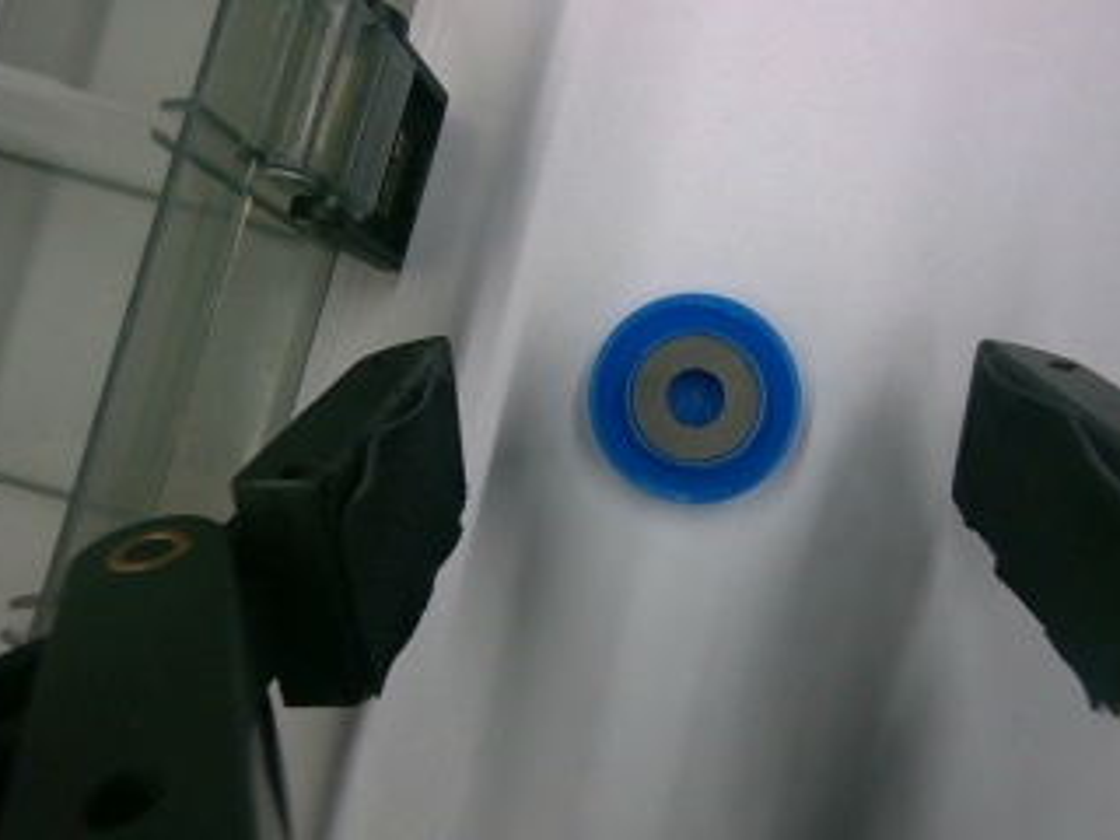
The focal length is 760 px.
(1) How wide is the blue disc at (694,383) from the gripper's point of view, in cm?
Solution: 2.9 centimeters wide.
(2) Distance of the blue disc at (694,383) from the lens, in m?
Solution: 0.108 meters.
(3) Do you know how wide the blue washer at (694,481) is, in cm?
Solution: roughly 2.9 centimeters
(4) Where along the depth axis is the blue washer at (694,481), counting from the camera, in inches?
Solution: About 4.2 inches.
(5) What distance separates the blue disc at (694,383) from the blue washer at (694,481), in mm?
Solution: ~14 millimeters
